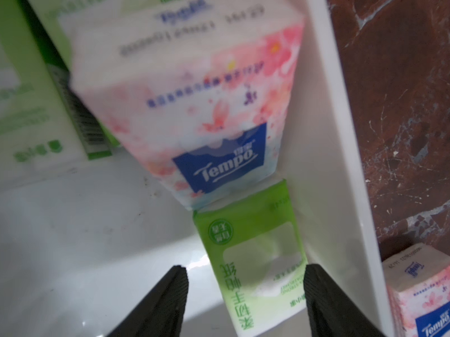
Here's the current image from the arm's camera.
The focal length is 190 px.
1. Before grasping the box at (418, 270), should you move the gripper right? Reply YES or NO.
YES.
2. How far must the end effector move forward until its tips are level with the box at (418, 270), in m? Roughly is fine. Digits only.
0.03
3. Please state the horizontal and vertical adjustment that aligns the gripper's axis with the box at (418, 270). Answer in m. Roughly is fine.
0.13 right / 0.04 down
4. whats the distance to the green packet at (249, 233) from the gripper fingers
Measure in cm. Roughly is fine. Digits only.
2
